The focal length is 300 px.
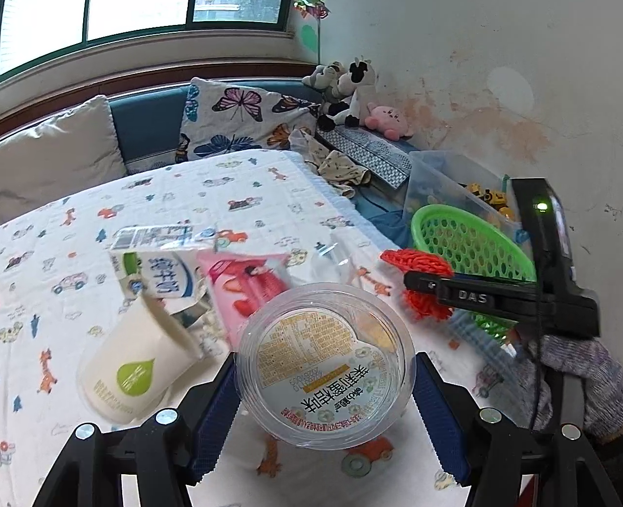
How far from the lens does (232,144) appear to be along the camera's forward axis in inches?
43.09

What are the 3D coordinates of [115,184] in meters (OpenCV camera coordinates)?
(-0.355, -0.133, 0.453)

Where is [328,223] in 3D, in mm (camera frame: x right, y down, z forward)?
(23, -41, 420)

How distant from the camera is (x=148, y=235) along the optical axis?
0.258 m

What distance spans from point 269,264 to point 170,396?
13.7 cm

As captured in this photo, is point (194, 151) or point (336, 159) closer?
point (194, 151)

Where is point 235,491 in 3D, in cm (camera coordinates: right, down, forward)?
(-5.6, 16.4, 15.8)

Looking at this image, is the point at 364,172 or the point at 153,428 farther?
the point at 364,172

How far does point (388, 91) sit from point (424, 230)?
1.068m

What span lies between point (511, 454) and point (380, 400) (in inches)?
2.22

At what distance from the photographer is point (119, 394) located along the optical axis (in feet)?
0.495

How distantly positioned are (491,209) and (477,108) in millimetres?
501

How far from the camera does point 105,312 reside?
10.07 inches

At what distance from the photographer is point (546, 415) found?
6.00 inches

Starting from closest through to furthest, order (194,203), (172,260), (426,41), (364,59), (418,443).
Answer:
1. (418,443)
2. (172,260)
3. (194,203)
4. (426,41)
5. (364,59)

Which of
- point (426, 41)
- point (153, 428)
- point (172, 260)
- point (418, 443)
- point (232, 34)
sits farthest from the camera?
point (232, 34)

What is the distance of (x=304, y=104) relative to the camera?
1.249 metres

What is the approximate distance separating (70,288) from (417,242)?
43.8 cm

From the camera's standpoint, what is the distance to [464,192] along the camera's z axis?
759 mm

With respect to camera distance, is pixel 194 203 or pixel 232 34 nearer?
pixel 194 203

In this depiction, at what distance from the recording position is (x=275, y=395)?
0.328 feet

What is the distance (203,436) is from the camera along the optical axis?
0.066 m

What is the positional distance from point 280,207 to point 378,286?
19.2 cm
